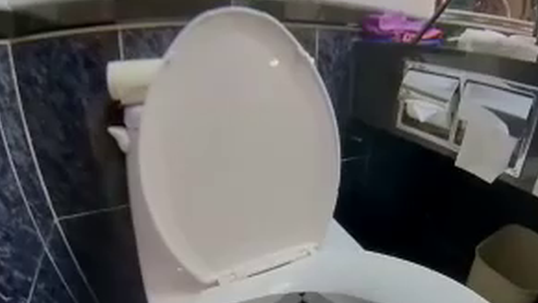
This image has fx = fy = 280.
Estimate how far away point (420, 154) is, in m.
1.087
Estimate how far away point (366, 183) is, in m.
0.989
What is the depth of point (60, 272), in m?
0.479
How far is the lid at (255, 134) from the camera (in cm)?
47.2
